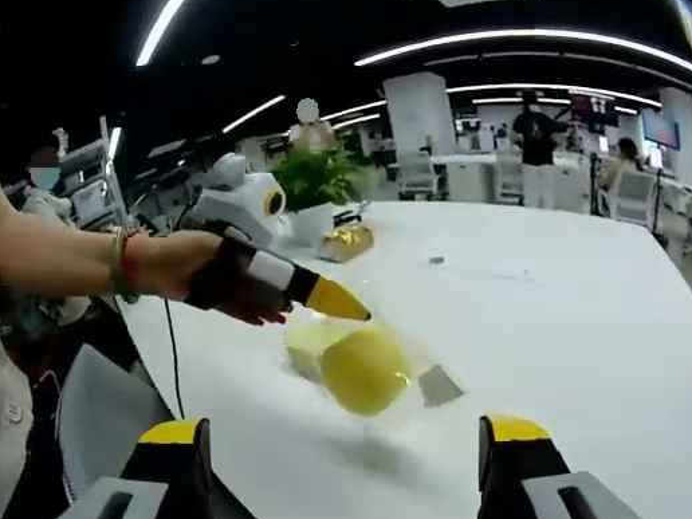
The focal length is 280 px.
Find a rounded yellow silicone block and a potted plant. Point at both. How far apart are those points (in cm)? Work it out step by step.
Rounded yellow silicone block: pixel (364, 368), depth ≈ 21.5 cm
Potted plant: pixel (317, 181), depth ≈ 81.0 cm
Offset across the image ≈ 41.9 cm
Depth offset = 81.0 − 21.5 = 59.5 cm
Total distance = √(offset across the image² + depth offset²) = √(41.9² + 59.5²) = 72.8 cm
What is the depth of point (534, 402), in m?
0.26
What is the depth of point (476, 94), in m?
3.89
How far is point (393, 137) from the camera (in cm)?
472.3
